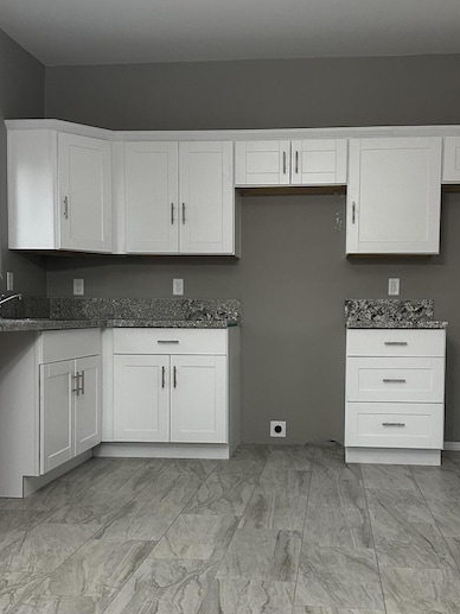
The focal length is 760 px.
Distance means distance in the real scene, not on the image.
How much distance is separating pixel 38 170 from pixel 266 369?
6.34 feet

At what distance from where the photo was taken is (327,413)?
5.11 metres

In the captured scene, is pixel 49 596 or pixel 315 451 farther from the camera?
pixel 315 451

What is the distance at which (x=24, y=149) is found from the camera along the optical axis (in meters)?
4.74

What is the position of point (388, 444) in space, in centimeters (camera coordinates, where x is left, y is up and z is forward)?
(-94, -82, 444)

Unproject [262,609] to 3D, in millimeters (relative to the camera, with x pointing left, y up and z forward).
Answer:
(-98, -916, 2260)

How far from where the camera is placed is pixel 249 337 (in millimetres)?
5183

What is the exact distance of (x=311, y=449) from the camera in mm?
4945

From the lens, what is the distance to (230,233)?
485 centimetres

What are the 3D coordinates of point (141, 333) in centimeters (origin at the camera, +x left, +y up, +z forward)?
(54, -16, 466)

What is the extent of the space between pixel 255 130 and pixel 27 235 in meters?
1.57

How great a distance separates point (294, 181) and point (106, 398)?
1.78 metres

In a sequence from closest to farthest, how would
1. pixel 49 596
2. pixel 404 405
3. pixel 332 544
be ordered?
pixel 49 596
pixel 332 544
pixel 404 405

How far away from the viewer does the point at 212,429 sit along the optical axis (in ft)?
15.1

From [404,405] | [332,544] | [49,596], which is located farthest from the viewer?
[404,405]

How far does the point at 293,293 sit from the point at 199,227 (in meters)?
0.79

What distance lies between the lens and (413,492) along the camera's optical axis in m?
3.77

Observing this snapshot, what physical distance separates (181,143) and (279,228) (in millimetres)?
847

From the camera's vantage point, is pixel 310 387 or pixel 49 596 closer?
pixel 49 596

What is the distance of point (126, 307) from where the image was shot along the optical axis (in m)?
5.23

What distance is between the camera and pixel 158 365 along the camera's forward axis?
4645 millimetres

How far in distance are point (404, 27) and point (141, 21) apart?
5.07 ft
